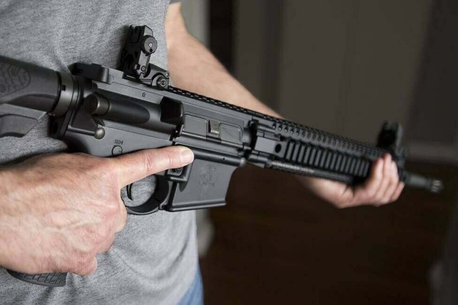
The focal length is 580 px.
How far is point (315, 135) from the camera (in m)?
0.815
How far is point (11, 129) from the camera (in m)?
0.510
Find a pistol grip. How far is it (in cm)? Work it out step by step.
Position in the image: (42, 278)
Edge pixels: (8, 272), (65, 280)
Size in pixels = sqrt((65 - 8)^2 + (280 - 272)^2) = 58 px
Physical size ≈ 5.3 cm
Distance from the camera = focal length * physical size / size in pixels = 580 * 5.3 / 58 = 53.0 cm
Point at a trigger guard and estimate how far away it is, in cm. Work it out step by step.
Position in the image: (154, 198)
Edge pixels: (133, 214), (170, 182)
Size in pixels = sqrt((170 - 133)^2 + (214 - 182)^2) = 49 px
Physical size ≈ 5.4 cm
Distance from the camera = focal length * physical size / size in pixels = 580 * 5.4 / 49 = 63.9 cm
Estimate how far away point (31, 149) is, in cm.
53.6
